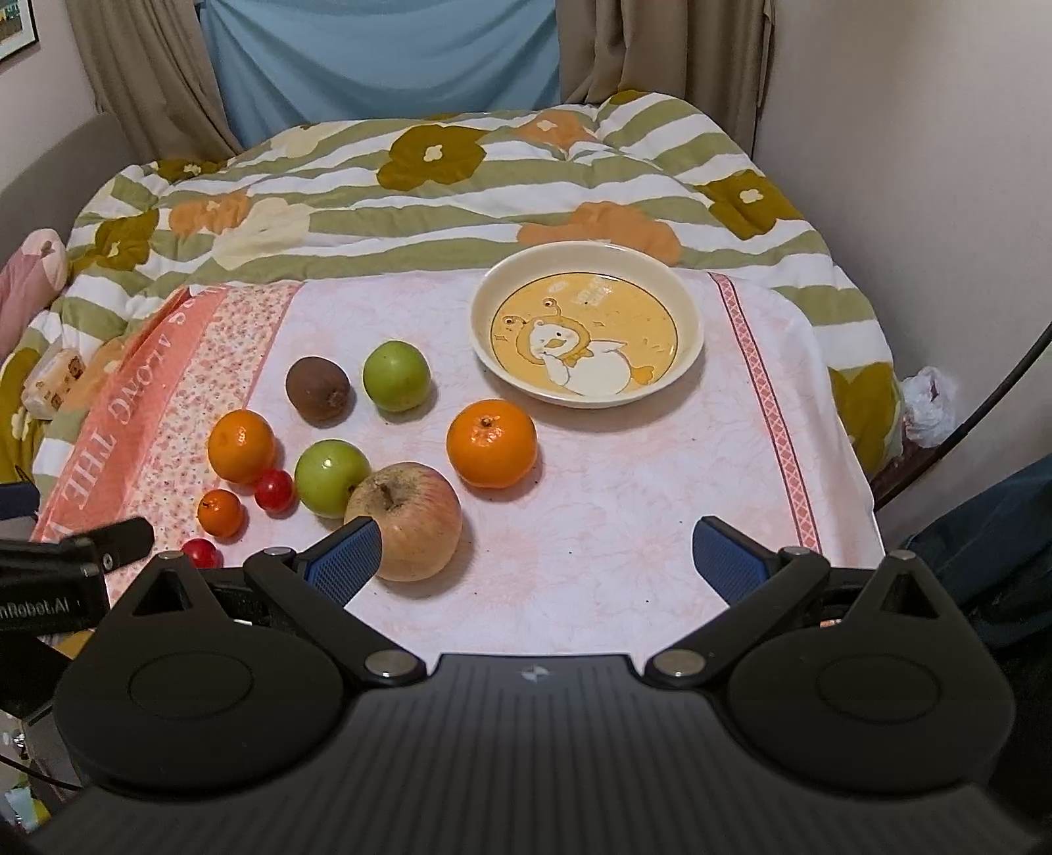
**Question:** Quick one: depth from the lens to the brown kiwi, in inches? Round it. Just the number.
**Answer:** 14

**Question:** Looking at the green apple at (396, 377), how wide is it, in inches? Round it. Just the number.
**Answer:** 2

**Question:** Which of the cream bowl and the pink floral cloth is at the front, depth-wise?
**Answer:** pink floral cloth

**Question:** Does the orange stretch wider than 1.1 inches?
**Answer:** yes

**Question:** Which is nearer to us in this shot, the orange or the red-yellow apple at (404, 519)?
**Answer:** red-yellow apple

